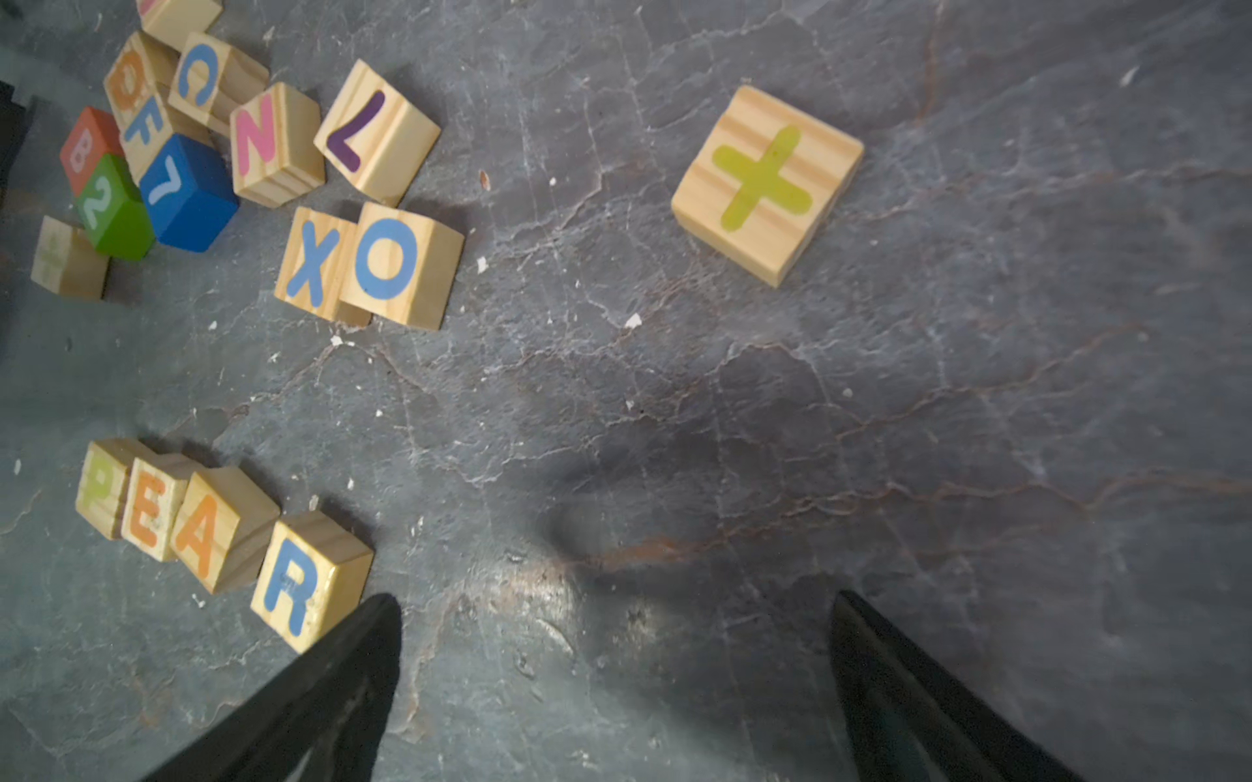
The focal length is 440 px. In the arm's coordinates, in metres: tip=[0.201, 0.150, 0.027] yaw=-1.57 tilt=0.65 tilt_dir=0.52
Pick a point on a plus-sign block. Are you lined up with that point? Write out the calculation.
Plus-sign block: pixel (766, 182)
Going straight down, the gripper lands at: (645, 595)
Offset right in the picture ≈ 0.032 m
Offset up in the picture ≈ 0.091 m
Picture right, in the arm's axes = (cos(yaw), sin(yaw)) = (cos(-1.57), sin(-1.57)) = (0.001, -1.000)
Picture up, in the arm's axes = (-sin(yaw), cos(yaw)) = (1.000, 0.001)
Move = offset right * picture right + offset up * picture up = 0.032 * (0.001, -1.000) + 0.091 * (1.000, 0.001) = (0.091, -0.032) m
Goal = tip + move = (0.201, 0.150) + (0.091, -0.032) = (0.292, 0.118) m
Length of the move = sqrt(0.091^2 + (-0.032)^2) = 0.096 m
Lined up (within 0.02 m)? 0.096 >= 0.02, so no
